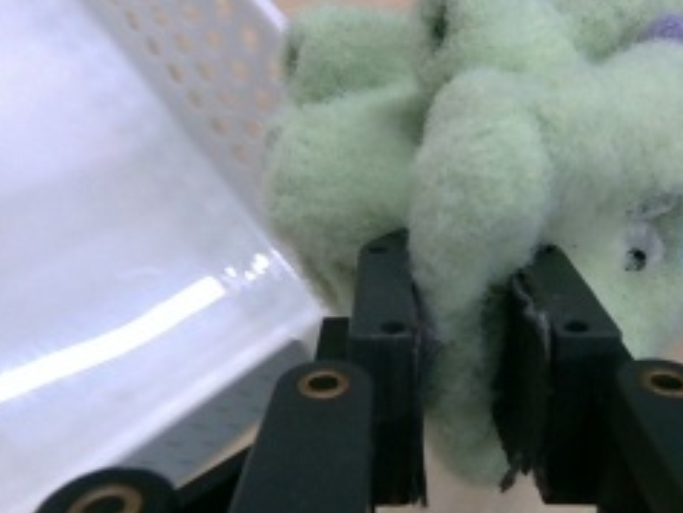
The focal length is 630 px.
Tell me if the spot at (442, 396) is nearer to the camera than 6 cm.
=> no
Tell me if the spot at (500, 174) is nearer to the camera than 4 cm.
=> no
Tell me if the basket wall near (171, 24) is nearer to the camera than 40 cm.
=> yes
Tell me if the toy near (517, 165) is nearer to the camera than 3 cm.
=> no
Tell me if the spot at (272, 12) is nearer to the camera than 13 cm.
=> no
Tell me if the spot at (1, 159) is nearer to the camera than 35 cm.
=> yes
